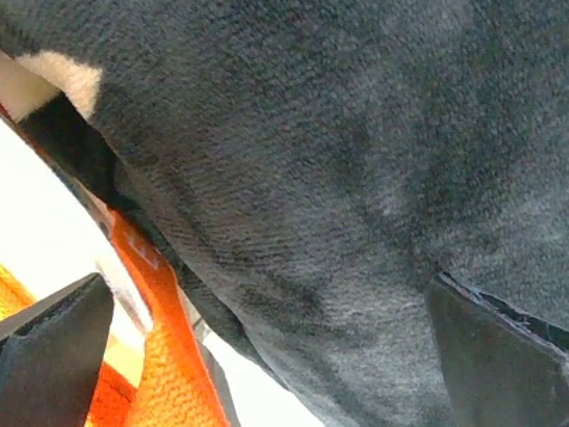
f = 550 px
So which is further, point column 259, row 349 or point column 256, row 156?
Probably point column 259, row 349.
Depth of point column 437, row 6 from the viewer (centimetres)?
Maybe 11.6 cm.
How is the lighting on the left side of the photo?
It is very bright there, with the pale areas washed out to nearly pure white.
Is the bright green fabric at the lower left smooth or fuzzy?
The fabric at the lower left is orange rather than green, and it looks fuzzy.
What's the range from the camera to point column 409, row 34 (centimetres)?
Around 11.9 cm.
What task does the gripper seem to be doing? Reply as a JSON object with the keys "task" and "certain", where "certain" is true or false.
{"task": "handling or picking up cloth", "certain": false}
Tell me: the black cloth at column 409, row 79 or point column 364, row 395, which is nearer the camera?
The black cloth at column 409, row 79 is the nearer one.
